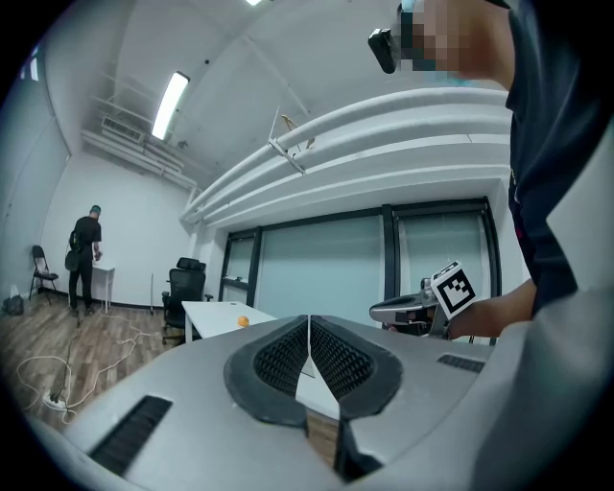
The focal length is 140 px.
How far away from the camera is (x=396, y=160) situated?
0.927 meters

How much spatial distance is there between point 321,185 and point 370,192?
1.628ft

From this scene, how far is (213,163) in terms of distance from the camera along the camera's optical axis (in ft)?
8.720

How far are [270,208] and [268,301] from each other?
1221mm

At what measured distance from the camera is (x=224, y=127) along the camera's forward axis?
1.849 m

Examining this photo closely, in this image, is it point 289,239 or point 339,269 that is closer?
point 339,269

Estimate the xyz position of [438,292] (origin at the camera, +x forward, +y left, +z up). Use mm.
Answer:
(183, -213, -79)

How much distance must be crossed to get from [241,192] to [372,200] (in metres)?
1.432

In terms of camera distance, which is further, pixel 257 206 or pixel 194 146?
pixel 194 146

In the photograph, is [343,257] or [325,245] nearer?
[343,257]

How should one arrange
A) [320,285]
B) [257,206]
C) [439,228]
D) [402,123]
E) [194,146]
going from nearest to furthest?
[402,123] < [439,228] < [320,285] < [257,206] < [194,146]

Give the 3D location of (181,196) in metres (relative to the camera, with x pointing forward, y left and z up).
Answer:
(2.687, 2.992, 1.150)

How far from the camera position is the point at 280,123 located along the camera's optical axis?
70.82 inches

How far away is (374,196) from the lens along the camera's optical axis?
1089 millimetres

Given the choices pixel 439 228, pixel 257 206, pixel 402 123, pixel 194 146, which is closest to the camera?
pixel 402 123

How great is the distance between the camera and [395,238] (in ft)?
3.675

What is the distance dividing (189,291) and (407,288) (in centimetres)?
260.0

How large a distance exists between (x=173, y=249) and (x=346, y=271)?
357.3 centimetres

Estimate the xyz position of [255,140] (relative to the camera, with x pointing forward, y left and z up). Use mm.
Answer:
(2146, 927, 1839)

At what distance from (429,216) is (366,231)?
1.959 ft

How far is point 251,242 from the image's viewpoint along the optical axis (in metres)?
2.298

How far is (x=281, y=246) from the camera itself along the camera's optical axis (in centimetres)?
191.3

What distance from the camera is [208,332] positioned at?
64.8cm
